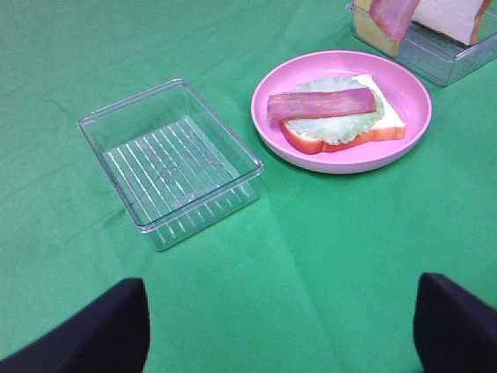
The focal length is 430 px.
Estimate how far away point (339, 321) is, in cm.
37.3
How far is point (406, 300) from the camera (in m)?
0.383
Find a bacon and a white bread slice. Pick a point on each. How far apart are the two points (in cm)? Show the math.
Bacon: pixel (286, 106), depth ≈ 50.6 cm
White bread slice: pixel (390, 127), depth ≈ 49.6 cm
Difference in the image plane ≈ 12.1 cm
Depth difference = 50.6 - 49.6 = 1.0 cm
Straight-line distance = √(difference in the image plane² + depth difference²) = √(12.1² + 1.0²) = 12.1 cm
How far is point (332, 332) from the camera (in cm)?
36.7
